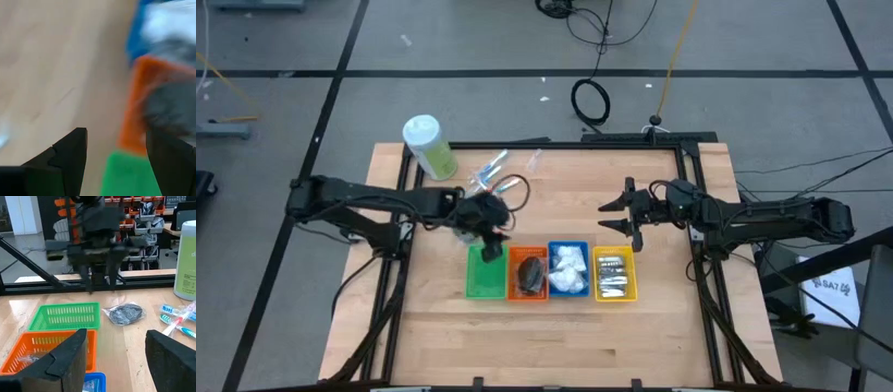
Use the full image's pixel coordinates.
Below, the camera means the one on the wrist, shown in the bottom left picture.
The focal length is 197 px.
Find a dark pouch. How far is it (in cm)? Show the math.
Position in the image: (125, 314)
Edge pixels: (109, 318), (142, 310)
Span in the image = sqrt((142 - 109)**2 + (318 - 310)**2) = 34 px
True span ~ 9.5 cm
Distance from the camera = focal length * true span / span in the image = 197 * 9.5 / 34 = 55.0 cm
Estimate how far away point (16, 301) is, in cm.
65.5
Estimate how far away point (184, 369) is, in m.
0.07
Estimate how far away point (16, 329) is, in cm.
50.5
